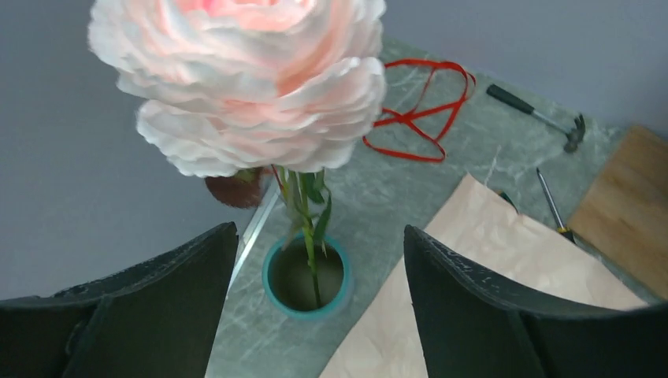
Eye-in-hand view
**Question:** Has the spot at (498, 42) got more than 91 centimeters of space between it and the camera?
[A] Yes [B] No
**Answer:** B

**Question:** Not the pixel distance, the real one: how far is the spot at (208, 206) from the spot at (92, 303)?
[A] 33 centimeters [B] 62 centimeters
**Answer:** A

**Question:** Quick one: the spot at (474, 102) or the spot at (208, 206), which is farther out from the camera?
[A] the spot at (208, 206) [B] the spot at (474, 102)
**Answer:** B

